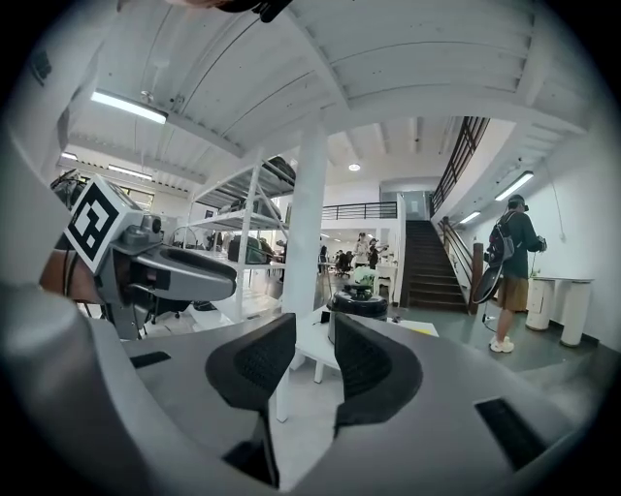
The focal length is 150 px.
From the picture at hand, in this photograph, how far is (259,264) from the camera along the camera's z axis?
4.004 ft

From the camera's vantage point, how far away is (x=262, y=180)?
1419mm

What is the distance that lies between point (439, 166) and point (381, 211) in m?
3.59

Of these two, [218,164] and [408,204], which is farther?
[408,204]

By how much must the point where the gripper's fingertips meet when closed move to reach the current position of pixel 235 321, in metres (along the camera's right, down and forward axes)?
(-0.604, 0.570, 0.899)

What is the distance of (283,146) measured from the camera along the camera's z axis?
192.6 cm

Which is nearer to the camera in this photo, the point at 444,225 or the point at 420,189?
the point at 444,225

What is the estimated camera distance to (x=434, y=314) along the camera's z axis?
1.95 m

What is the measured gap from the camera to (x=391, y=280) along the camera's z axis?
9.040 feet

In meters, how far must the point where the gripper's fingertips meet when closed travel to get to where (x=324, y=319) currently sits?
0.86

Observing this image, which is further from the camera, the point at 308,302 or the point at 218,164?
the point at 218,164

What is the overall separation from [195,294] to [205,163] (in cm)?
394.6

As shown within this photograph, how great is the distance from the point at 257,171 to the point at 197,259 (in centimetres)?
114.1

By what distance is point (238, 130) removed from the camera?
180.9cm

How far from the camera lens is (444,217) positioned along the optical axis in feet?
12.05

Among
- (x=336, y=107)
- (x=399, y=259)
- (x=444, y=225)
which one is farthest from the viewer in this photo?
(x=444, y=225)

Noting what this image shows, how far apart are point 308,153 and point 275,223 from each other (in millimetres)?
826

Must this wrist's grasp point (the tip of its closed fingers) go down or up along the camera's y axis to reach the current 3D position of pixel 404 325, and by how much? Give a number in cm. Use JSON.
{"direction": "down", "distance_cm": 47.8}

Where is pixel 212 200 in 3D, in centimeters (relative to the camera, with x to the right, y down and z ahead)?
(-154.6, -65.9, 196.0)

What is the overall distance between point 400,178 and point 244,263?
791.7cm

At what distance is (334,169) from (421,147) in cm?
463.3

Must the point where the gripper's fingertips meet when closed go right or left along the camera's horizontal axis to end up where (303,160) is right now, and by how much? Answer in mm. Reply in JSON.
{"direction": "left", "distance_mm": 92}

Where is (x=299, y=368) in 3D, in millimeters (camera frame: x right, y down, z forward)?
(-135, 1297, 1235)

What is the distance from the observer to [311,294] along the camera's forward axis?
1431 mm

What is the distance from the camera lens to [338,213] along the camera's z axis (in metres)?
7.73

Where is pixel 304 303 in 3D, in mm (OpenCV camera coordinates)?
(-79, 586, 1346)

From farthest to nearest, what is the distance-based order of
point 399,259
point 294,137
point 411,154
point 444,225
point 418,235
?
point 411,154
point 418,235
point 444,225
point 399,259
point 294,137
